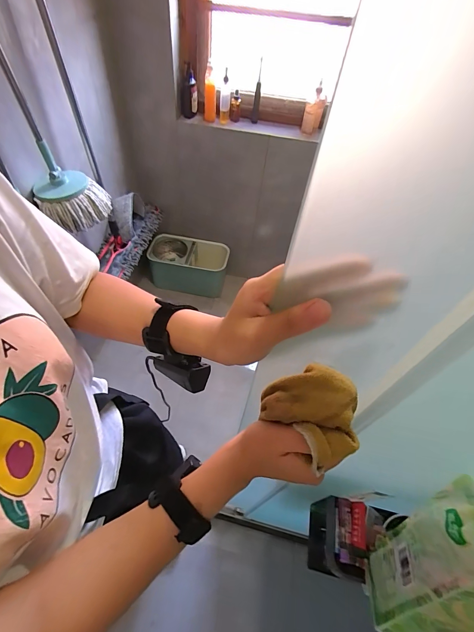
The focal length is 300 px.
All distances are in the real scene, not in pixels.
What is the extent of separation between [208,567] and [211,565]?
13 millimetres

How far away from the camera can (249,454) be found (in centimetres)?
28.4

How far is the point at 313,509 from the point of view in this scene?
0.626 m

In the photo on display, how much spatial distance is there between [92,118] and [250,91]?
690mm

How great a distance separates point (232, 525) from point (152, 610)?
402mm

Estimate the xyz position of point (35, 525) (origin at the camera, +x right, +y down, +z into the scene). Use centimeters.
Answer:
(-16.0, 16.6, 22.9)

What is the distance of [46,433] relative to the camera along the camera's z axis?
25.6cm

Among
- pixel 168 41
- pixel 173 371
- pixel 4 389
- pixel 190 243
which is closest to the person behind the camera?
pixel 4 389

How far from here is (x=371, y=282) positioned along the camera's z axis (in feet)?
0.620

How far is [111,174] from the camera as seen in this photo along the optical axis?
4.822 feet

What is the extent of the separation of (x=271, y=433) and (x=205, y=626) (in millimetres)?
1322

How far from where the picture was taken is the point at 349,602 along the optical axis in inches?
43.84

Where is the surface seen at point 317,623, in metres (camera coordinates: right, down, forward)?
(0.283, 1.097, 1.088)

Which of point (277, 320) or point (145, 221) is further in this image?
point (145, 221)

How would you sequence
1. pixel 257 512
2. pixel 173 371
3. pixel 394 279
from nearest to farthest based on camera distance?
pixel 394 279, pixel 173 371, pixel 257 512

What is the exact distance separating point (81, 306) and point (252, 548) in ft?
4.421

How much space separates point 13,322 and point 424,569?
0.488m

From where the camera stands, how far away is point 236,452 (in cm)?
29.3

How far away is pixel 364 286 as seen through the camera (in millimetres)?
193

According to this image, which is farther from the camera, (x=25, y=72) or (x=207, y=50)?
(x=207, y=50)

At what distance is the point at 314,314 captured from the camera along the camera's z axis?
20.3 centimetres

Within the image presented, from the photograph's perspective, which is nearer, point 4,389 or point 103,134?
point 4,389

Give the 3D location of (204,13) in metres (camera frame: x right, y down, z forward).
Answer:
(-0.131, -1.198, 1.188)
